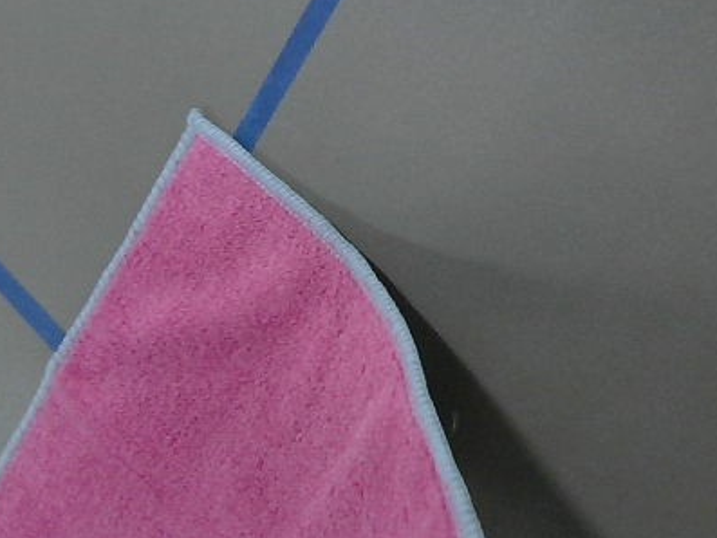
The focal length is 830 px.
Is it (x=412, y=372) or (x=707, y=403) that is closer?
(x=707, y=403)

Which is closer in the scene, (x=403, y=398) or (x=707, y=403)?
(x=707, y=403)

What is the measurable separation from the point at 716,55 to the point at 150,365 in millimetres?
221

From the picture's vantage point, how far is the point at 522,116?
24.5 cm

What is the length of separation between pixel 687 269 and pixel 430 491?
0.10 meters

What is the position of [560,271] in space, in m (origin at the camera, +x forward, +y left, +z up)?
(0.240, -0.059, -0.001)

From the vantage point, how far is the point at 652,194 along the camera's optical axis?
0.741 feet

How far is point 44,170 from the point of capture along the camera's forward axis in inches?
13.76

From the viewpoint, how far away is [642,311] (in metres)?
0.23

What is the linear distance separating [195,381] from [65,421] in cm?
7.0

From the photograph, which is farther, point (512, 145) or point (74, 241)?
point (74, 241)

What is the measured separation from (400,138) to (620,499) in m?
0.13

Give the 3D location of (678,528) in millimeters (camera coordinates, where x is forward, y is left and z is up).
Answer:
(224, -87, -71)

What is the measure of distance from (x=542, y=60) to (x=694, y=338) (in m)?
0.09

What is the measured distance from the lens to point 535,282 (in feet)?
0.80

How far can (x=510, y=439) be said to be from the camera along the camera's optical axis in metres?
0.25

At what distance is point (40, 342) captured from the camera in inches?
13.86

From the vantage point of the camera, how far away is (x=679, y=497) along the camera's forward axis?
224 mm

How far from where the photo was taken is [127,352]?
32.3cm

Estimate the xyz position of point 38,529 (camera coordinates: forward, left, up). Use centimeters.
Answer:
(35.3, 12.7, -10.4)

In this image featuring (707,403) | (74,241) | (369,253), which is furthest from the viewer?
(74,241)

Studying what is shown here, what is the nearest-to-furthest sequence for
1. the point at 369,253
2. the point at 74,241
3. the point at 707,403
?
the point at 707,403 < the point at 369,253 < the point at 74,241
